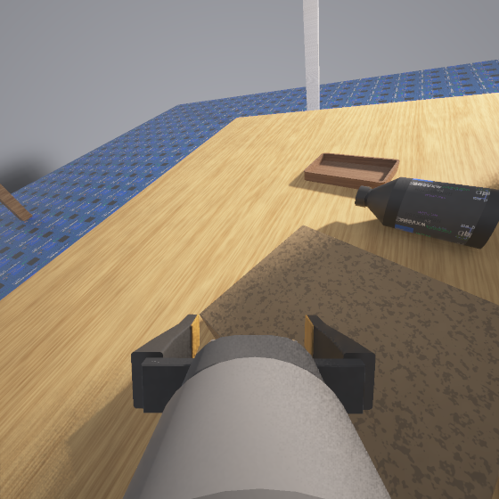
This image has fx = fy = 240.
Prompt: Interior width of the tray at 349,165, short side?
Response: 80 mm

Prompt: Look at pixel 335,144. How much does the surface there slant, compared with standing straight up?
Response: 90°

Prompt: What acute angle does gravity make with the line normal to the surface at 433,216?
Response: 68°

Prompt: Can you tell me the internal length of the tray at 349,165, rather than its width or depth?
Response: 145 mm

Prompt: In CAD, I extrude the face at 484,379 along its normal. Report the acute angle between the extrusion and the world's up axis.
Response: 0°

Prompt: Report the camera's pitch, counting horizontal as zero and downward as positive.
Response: 42°

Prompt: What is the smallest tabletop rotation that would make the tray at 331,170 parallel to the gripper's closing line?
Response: 39°

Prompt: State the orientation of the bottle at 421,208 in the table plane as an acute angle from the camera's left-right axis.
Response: 39°

